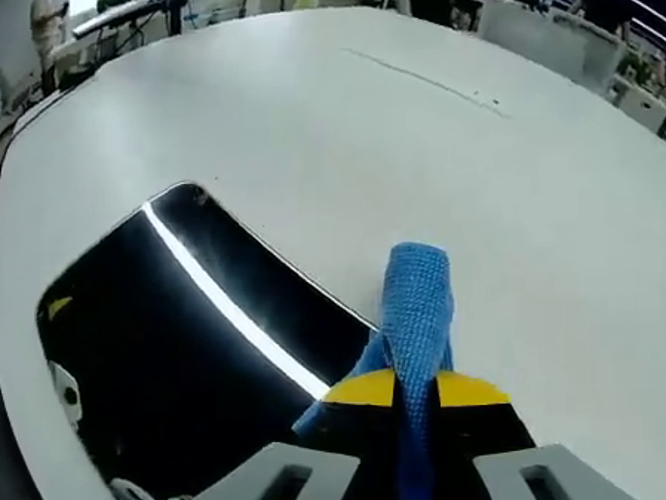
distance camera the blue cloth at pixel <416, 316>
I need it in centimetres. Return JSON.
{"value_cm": 10.5}
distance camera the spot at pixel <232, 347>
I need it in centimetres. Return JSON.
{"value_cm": 13.7}
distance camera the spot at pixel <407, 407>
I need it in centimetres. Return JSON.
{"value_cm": 8.8}
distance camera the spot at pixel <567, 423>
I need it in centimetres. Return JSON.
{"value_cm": 10.8}
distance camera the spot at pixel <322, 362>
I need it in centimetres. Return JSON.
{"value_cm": 13.4}
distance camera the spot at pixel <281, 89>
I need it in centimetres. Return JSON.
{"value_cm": 32.6}
